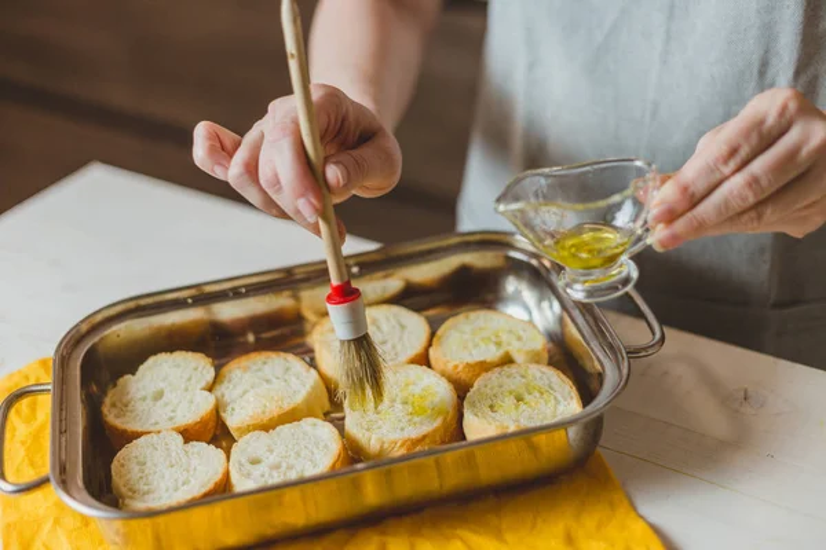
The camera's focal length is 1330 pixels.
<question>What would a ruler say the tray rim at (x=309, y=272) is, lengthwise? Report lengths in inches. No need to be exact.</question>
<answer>13 in</answer>
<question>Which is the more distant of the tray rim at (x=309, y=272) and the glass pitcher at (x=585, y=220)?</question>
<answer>the tray rim</answer>
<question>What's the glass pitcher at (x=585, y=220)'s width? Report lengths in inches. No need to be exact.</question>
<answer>3 in</answer>
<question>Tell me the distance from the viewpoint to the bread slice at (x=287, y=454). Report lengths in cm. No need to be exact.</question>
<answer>73 cm</answer>
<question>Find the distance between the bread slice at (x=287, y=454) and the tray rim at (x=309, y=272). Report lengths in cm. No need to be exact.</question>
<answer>15 cm</answer>
